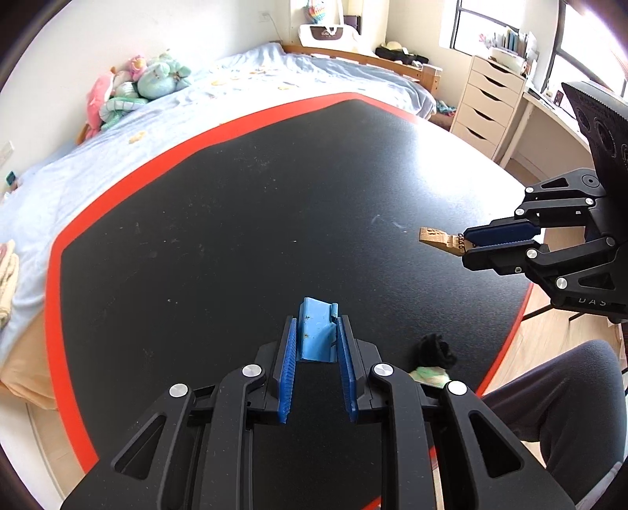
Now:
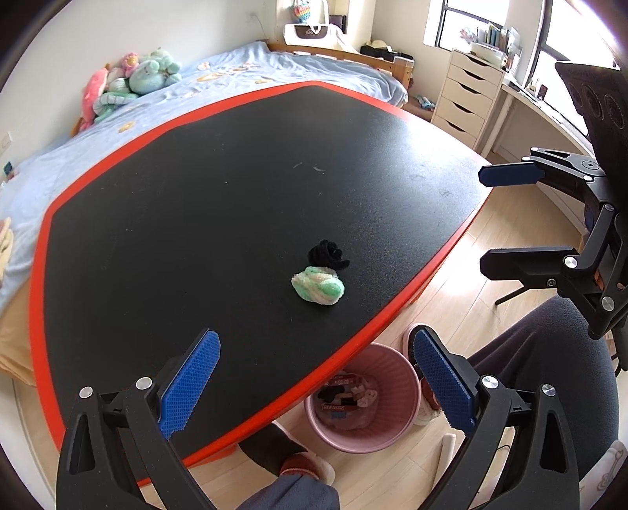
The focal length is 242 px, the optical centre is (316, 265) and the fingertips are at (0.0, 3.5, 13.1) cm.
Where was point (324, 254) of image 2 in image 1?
[437, 355]
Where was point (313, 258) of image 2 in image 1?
[424, 357]
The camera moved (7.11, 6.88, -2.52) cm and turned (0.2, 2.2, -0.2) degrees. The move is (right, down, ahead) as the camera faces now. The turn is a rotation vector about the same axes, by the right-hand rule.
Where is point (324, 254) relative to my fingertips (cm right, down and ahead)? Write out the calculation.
In image 1: (437, 355)
Lens distortion: too large to triangulate
Estimated depth ~ 17.4 cm
Right of the camera = (x - centre x) * depth / focal length = (324 - 316) * 17.4 / 242 = 0.6 cm
Down from the camera = (y - centre y) * depth / focal length = (254 - 265) * 17.4 / 242 = -0.8 cm
Offset = (right, down, depth) - fingertips = (0.6, -0.8, 17.4) - (0.0, 3.5, 13.1) = (0.6, -4.3, 4.3) cm
Would closing now pinch that exact spot? no
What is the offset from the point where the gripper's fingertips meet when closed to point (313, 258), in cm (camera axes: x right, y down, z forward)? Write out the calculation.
In image 1: (424, 357)
Lens distortion: too large to triangulate
Estimated depth ~ 17.7 cm
Right of the camera = (x - centre x) * depth / focal length = (313 - 316) * 17.7 / 242 = -0.2 cm
Down from the camera = (y - centre y) * depth / focal length = (258 - 265) * 17.7 / 242 = -0.5 cm
Offset = (right, down, depth) - fingertips = (-0.2, -0.5, 17.7) - (0.0, 3.5, 13.1) = (-0.2, -4.0, 4.6) cm
Would closing now pinch that exact spot? no
